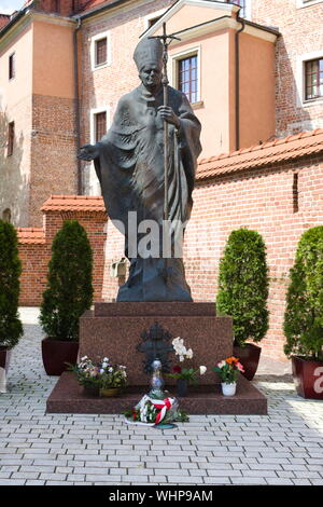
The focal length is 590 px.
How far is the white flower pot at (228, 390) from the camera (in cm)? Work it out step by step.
Edges: (221, 389), (236, 389)
Real size ≈ 14.1 cm
Size in the image = 236 - 221 = 15 px
Distance = focal length × real size / size in the image = 590 × 14.1 / 15 = 554.6 cm
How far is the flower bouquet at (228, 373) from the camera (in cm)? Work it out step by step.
Edges: (230, 356), (230, 396)
Real size ≈ 37.6 cm
Size in the image = 396 - 356 = 40 px
Distance = focal length × real size / size in the image = 590 × 37.6 / 40 = 554.6 cm
